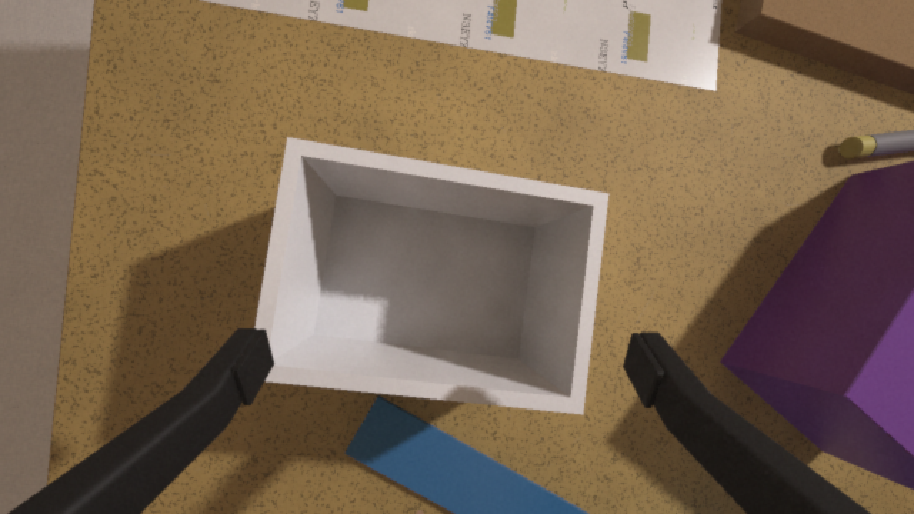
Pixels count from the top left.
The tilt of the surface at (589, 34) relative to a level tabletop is 0°.
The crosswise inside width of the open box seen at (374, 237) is 7 centimeters.
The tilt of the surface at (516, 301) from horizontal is 0°.
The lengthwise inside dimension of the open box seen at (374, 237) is 10 centimeters.
